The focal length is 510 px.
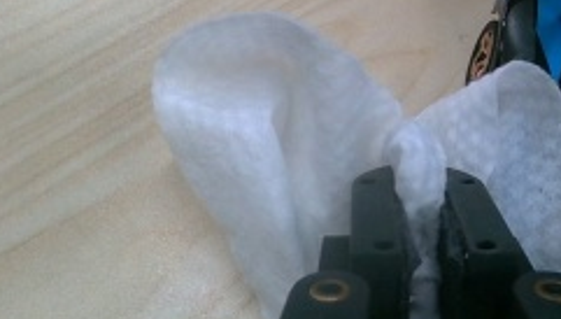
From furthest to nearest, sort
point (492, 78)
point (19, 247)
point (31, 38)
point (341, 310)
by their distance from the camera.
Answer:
point (31, 38)
point (19, 247)
point (492, 78)
point (341, 310)

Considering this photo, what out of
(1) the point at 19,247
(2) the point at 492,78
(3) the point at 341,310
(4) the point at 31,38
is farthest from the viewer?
(4) the point at 31,38

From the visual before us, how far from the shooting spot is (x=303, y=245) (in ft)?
0.308

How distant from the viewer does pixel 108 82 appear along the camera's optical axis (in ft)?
0.429

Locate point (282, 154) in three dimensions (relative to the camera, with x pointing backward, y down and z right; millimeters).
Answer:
(-96, -1, 1)

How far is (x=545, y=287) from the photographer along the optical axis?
0.059 m

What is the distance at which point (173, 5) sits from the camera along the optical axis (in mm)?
142

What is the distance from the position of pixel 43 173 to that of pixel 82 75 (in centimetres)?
2.6

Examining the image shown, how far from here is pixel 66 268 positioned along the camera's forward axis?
0.362 ft

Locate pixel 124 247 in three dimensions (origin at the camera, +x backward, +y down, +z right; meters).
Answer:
(-0.113, 0.019, -0.032)

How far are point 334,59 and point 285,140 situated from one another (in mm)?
18

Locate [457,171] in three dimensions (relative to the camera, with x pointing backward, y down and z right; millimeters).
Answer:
(-88, 2, 32)

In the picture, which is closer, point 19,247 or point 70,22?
point 19,247

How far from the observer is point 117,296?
0.108 metres

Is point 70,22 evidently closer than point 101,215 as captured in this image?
No

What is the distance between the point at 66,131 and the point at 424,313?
0.294 ft

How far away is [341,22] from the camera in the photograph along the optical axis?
14.4cm

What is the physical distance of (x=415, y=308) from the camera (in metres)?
0.081

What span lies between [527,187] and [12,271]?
101mm

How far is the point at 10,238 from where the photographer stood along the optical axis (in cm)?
11.3

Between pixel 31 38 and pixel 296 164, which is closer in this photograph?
pixel 296 164

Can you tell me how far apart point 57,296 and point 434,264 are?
7.5 cm

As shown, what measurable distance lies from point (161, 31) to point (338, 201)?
0.236 feet
